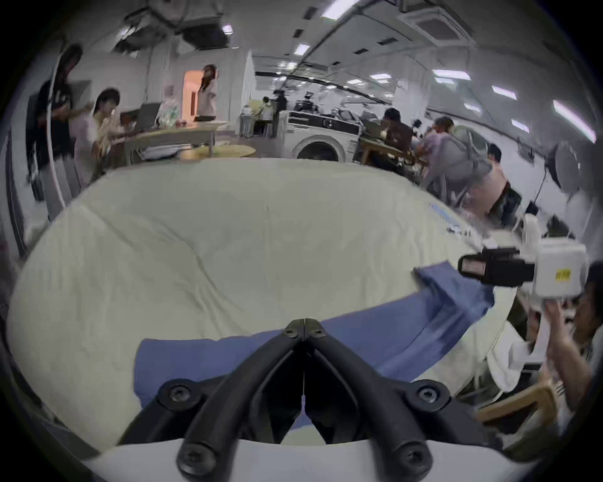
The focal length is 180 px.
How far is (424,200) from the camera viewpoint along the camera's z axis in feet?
2.612

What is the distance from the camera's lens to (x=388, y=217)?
1.712 feet

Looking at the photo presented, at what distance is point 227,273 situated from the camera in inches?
10.60

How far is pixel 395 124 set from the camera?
1232 millimetres

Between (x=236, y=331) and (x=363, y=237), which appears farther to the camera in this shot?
(x=363, y=237)

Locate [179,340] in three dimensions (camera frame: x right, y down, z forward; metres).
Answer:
(-0.156, 0.126, 0.170)

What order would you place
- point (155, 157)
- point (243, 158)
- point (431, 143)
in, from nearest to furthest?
point (243, 158)
point (431, 143)
point (155, 157)

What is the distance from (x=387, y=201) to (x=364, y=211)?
7.63 inches

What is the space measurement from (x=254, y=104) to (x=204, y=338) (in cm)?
664.4

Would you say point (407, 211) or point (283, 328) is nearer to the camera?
point (283, 328)

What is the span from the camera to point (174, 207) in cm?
39.1

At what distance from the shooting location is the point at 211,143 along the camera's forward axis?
100.8 centimetres

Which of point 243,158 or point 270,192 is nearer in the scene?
point 270,192

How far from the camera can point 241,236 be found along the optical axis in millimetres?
346

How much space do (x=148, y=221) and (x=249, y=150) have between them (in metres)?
1.560

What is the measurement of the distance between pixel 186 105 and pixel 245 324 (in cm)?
657.2

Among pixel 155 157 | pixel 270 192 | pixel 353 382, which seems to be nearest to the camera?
pixel 353 382

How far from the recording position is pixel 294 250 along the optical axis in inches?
13.32

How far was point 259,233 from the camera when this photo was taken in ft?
1.184

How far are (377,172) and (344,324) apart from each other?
1119mm

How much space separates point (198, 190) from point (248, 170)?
26.5cm

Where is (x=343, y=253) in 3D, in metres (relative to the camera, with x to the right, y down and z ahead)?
(0.083, 0.024, 0.354)

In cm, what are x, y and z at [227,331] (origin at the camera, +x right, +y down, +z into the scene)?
(-9.4, 11.5, 19.7)
